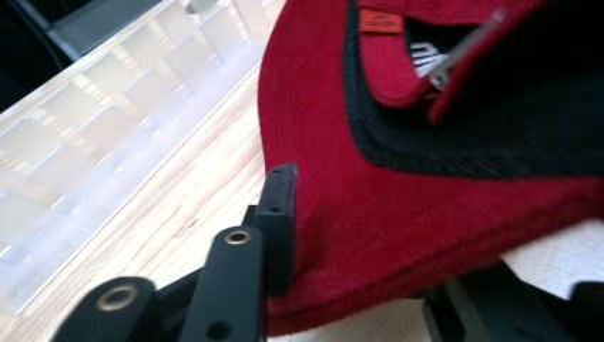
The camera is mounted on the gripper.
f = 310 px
- What's the distance from my viewpoint to pixel (x=375, y=278)? Roughly is fine.
- About 0.07 m.
- Give the depth of pixel (x=325, y=294) relative to the camera. Roughly is fine.
- Estimated at 0.08 m.
- From this vantage point, how far off is pixel (x=516, y=174)? Roughly is fine.
- Its depth is about 0.06 m.
- Camera distance of pixel (x=383, y=297)? Roughly is fine.
- Around 0.07 m.
- Range to pixel (x=457, y=289)? Roughly is fine.
- Approximately 0.06 m.
- How far is pixel (x=383, y=297) to pixel (x=569, y=197)? Roughly is fine.
- Approximately 0.04 m.
